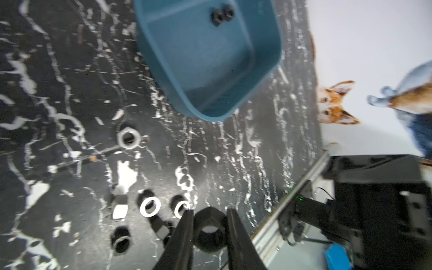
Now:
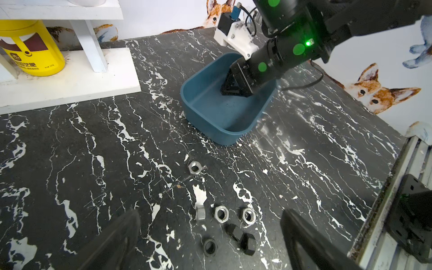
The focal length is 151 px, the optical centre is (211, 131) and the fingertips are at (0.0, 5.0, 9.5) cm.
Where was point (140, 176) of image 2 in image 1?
[4, 126]
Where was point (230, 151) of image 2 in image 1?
[187, 123]
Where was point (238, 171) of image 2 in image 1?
[188, 152]
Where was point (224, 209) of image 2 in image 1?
[156, 201]
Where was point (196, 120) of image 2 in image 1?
[148, 57]
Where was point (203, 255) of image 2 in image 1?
[110, 253]
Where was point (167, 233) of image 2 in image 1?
[56, 225]
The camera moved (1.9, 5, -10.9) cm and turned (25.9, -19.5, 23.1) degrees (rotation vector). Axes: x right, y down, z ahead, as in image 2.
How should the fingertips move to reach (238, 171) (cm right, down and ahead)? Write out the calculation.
Same point in image 1: (188, 152)
Lens distortion: small
Without the rotation = (188, 152) rotated by (-25.9, 19.5, -23.1) degrees = (269, 230)
Disparity in y = 230 - 171 = 59 px
Pixels from centre = 230 - 131 = 99 px
Depth = (focal length × move down - pixels from centre × move ahead) / disparity = (151 × 5 - 99 × (-10.9)) / 59 = (755 - (-1079.1)) / 59 = 1834.1 / 59 = 31.1 cm
Right of the camera ≈ 5.5 cm
Down from the camera ≈ 7.7 cm
Offset = (right, down, depth) - fingertips = (5.5, 7.7, 31.1) - (0.0, 5.0, 9.5) = (5.5, 2.7, 21.6) cm
Between the fingers? no
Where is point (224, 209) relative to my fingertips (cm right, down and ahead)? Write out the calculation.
Same point in image 1: (156, 201)
Lens distortion: small
Without the rotation = (156, 201) rotated by (-25.9, 19.5, -23.1) degrees = (259, 323)
Disparity in y = 323 - 209 = 114 px
Pixels from centre = 323 - 131 = 192 px
Depth = (focal length × move down - pixels from centre × move ahead) / disparity = (151 × 5 - 192 × (-10.9)) / 114 = (755 - (-2092.8)) / 114 = 2847.8 / 114 = 25.0 cm
Right of the camera ≈ 2.1 cm
Down from the camera ≈ 12.0 cm
Offset = (right, down, depth) - fingertips = (2.1, 12.0, 25.0) - (0.0, 5.0, 9.5) = (2.1, 7.0, 15.5) cm
Between the fingers? no
